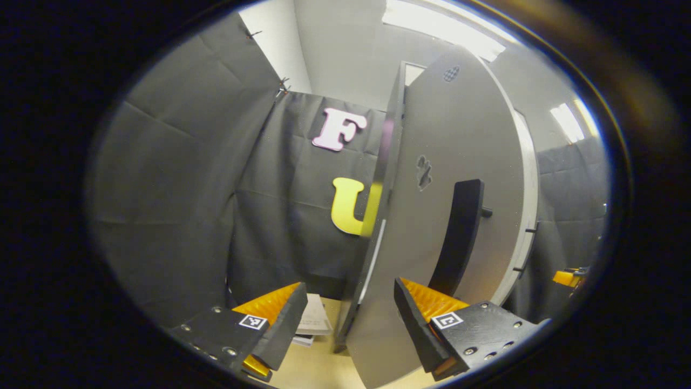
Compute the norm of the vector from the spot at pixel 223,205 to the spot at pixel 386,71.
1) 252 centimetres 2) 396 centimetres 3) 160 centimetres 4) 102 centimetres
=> 1
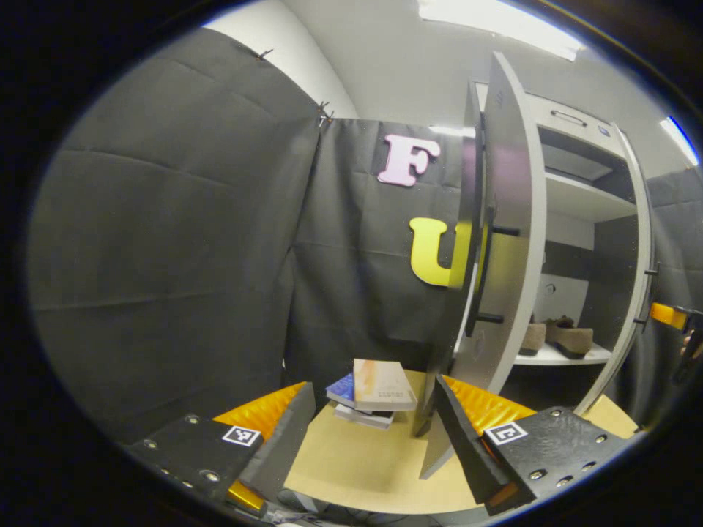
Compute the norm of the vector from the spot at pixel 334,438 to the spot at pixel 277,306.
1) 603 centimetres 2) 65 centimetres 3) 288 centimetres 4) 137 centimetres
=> 2
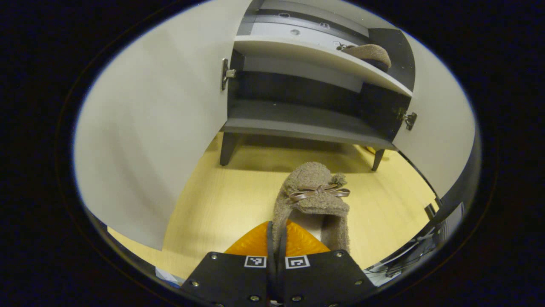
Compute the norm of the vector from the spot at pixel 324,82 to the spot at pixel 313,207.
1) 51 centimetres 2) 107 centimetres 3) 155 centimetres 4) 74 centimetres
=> 1
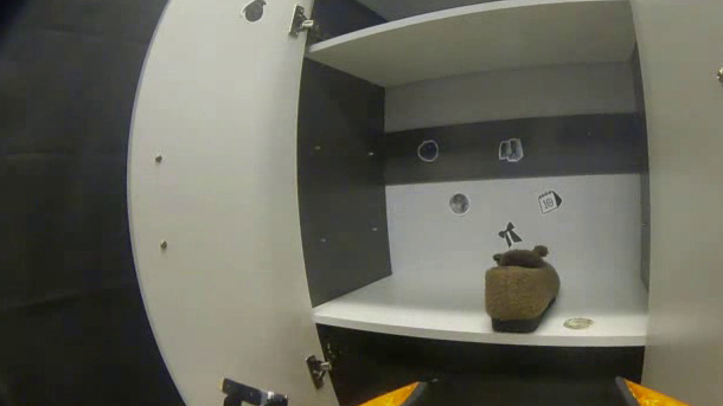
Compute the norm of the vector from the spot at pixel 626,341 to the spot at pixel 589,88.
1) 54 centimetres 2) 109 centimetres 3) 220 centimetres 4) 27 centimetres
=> 1
